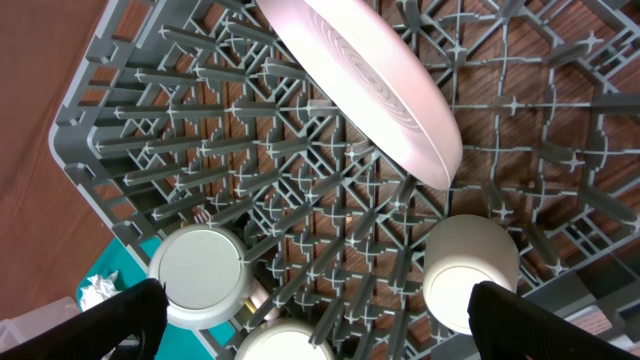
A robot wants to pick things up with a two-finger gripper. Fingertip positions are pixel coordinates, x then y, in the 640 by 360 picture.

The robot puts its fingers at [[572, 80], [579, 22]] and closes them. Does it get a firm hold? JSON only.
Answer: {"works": true}

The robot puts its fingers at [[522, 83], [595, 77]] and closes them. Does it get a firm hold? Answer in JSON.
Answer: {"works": false, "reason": "slips"}

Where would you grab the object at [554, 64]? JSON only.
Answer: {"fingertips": [[538, 53], [616, 42]]}

